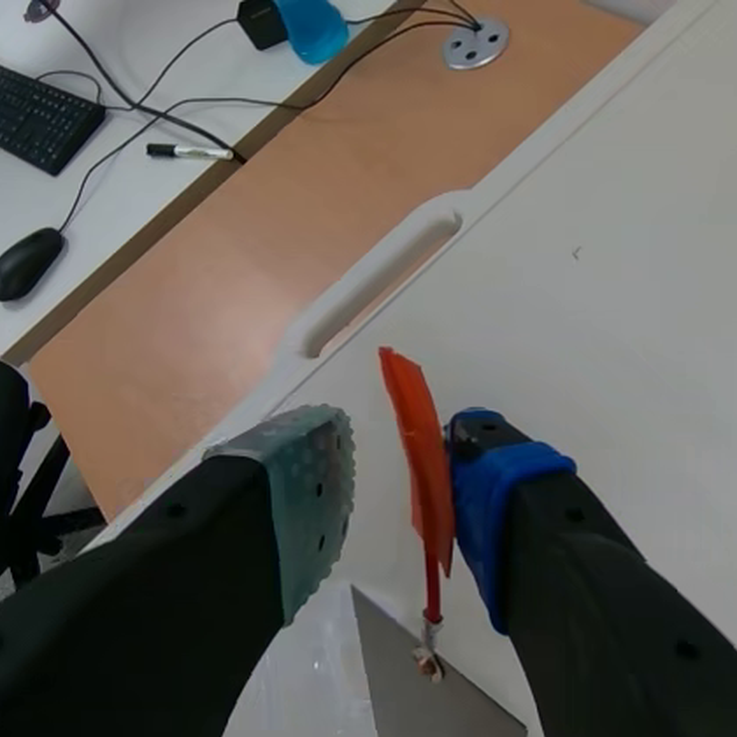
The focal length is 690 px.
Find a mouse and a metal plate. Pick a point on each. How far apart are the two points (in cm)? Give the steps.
Mouse: at (18, 271), depth ~ 79.2 cm
Metal plate: at (465, 51), depth ~ 74.3 cm
Difference in the image plane ~ 57.0 cm
Depth difference = 79.2 - 74.3 = 4.9 cm
Distance = sqrt(difference in the image plane**2 + depth difference**2) = sqrt(57.0**2 + 4.9**2) = 57.2 cm
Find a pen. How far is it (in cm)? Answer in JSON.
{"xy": [158, 150], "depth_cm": 82.5}
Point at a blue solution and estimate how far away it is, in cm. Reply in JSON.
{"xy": [325, 39], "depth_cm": 79.6}
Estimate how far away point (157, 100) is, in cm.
88.4
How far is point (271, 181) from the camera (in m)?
0.760
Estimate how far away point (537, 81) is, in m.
0.691
